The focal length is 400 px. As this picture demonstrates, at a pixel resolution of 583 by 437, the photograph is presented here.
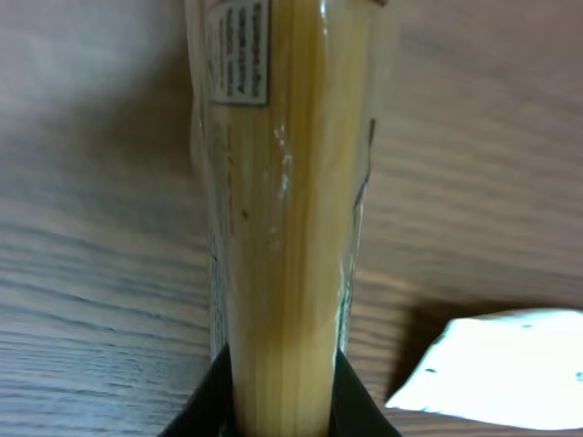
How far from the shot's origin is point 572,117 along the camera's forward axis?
232 millimetres

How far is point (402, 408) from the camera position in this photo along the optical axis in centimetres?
21.2

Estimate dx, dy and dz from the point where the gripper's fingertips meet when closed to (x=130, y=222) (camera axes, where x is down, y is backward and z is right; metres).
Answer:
(-0.033, -0.061, -0.062)

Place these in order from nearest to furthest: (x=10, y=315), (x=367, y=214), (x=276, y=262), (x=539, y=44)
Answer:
1. (x=276, y=262)
2. (x=10, y=315)
3. (x=367, y=214)
4. (x=539, y=44)

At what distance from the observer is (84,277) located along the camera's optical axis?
15.3 cm

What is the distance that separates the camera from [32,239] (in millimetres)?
144

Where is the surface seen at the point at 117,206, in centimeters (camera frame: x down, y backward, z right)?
(-0.5, -15.3, -6.9)

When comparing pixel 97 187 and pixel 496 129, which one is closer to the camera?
pixel 97 187

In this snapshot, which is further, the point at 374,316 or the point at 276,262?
the point at 374,316

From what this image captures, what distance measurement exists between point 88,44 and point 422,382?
0.21 metres

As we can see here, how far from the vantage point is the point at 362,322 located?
204 mm

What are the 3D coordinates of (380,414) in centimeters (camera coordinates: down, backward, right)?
(3.0, -6.1, 1.4)

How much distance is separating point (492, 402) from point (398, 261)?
93mm

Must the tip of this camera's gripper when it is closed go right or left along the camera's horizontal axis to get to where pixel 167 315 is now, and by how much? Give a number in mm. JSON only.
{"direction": "left", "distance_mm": 51}

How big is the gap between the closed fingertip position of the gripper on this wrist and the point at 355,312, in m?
0.11

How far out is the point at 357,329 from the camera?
20.4cm

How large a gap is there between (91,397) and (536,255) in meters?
0.25

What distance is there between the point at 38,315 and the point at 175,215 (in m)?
0.07

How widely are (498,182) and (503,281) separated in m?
0.06

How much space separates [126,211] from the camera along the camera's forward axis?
154 millimetres

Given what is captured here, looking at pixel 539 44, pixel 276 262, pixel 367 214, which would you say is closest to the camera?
pixel 276 262

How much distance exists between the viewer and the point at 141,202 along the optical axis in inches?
6.13

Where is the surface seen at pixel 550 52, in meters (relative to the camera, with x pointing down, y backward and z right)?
(-0.091, -0.218, 0.142)

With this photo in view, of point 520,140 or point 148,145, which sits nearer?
point 148,145

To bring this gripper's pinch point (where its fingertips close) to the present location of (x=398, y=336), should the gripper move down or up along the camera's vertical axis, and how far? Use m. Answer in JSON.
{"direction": "down", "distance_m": 0.029}

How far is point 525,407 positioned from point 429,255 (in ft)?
0.34

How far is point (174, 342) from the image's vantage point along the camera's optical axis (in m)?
0.17
